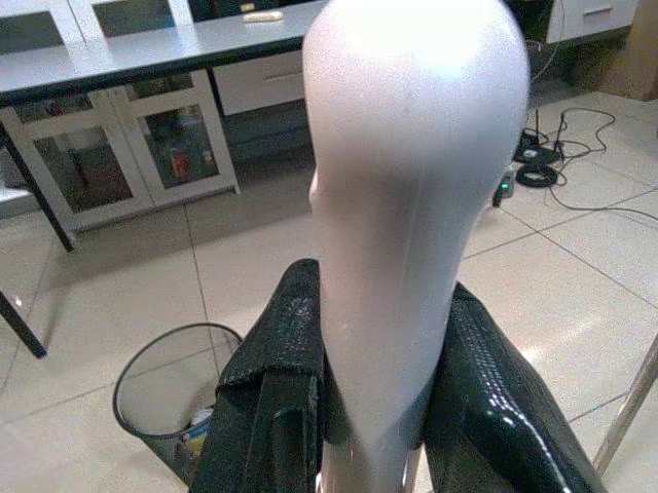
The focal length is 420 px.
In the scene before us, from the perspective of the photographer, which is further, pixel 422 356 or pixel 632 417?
pixel 632 417

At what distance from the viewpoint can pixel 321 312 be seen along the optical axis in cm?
6.5

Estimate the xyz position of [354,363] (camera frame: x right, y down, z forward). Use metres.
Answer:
(0.003, 0.017, 0.062)

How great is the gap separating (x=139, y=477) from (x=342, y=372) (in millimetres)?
962

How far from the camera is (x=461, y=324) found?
6.8 centimetres

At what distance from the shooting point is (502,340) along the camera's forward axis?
6.7 cm

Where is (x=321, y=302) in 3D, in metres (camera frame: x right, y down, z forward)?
(-0.002, 0.009, 0.065)

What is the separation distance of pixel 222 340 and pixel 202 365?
95 millimetres

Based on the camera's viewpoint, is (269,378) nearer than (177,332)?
Yes

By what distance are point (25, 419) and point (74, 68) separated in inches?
31.36

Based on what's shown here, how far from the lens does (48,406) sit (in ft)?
3.19

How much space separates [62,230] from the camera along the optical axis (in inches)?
57.61

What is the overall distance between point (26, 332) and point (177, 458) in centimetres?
61.9

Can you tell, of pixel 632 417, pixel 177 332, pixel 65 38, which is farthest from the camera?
pixel 65 38

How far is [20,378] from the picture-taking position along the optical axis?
104.8 cm

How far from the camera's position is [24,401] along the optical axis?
993 mm

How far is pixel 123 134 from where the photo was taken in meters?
1.42

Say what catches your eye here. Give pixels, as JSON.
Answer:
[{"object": "broom handle", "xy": [407, 204]}]
